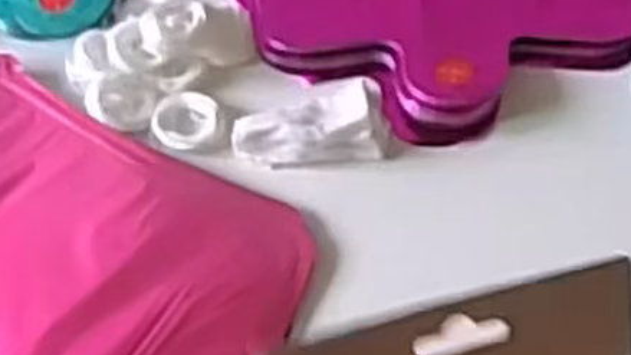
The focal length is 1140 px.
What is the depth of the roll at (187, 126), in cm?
47.3
